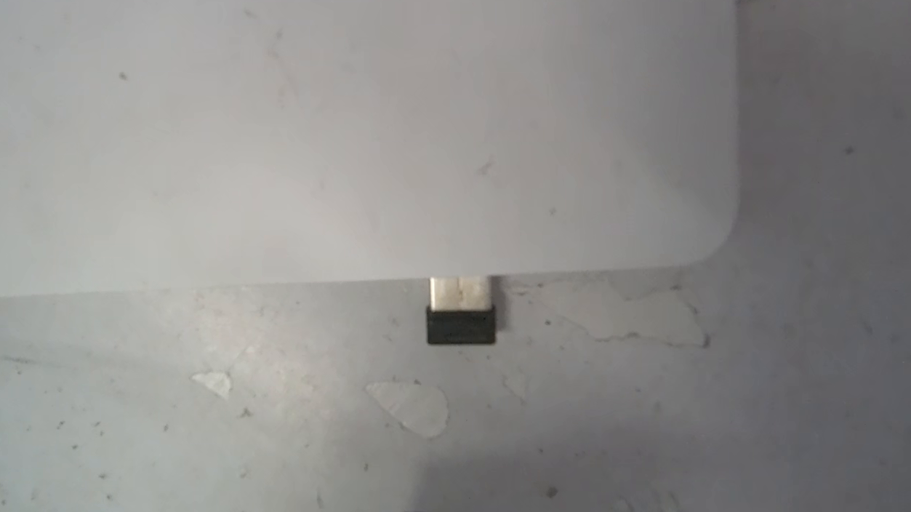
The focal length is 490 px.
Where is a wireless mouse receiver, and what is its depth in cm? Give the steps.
Location: (462, 311)
Edges: (426, 310), (495, 310)
Size in pixels = 495 - 426 = 69 px
Actual size ≈ 1.5 cm
Distance from the camera = focal length · actual size / size in pixels = 490 · 1.5 / 69 = 10.7 cm
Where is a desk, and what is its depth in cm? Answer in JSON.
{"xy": [84, 482], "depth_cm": 11.8}
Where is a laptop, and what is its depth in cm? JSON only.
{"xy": [233, 67], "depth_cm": 9.9}
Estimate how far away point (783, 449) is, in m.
0.10
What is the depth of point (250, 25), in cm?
9.8
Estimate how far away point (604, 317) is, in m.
0.10
